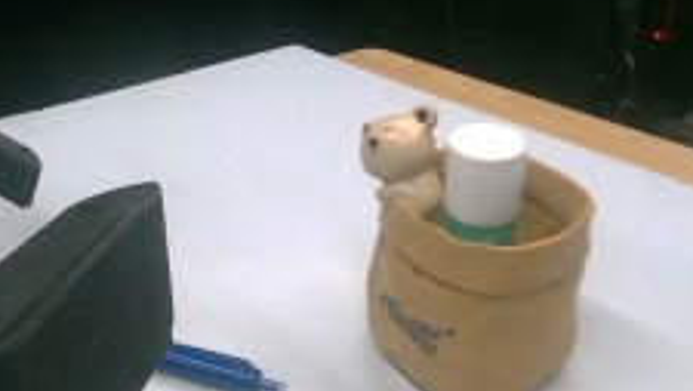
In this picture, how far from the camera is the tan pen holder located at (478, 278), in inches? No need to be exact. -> 9 in.
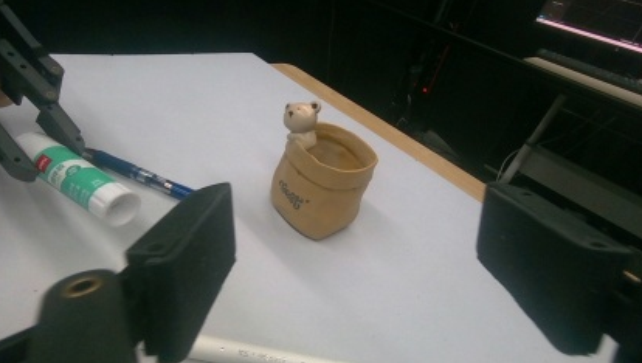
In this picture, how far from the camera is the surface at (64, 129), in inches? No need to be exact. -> 9 in.
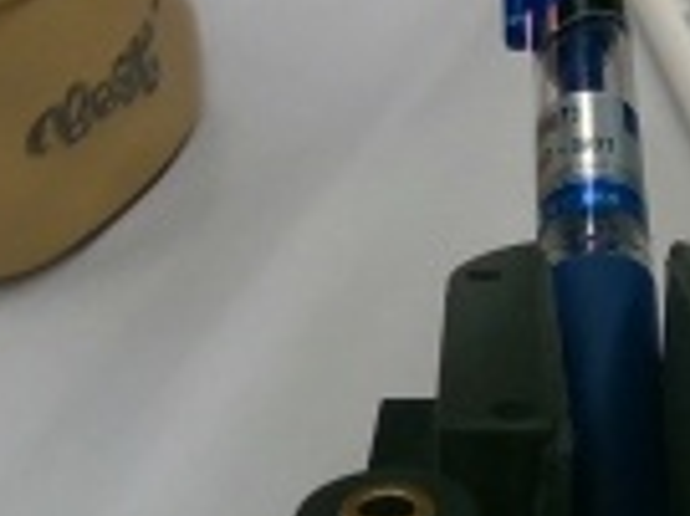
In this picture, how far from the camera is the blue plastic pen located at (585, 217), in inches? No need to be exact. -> 4 in.
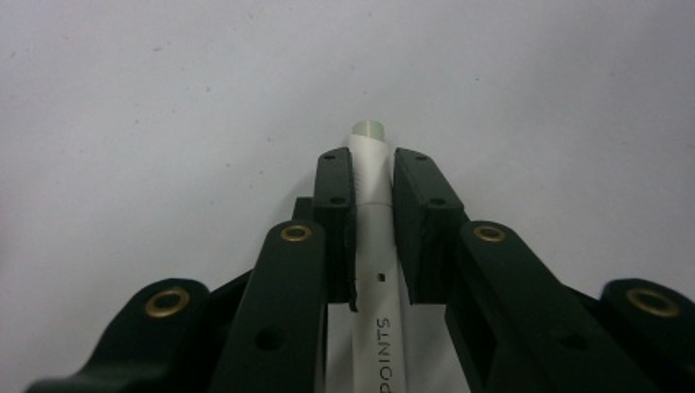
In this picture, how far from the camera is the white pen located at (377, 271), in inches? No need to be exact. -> 3 in.
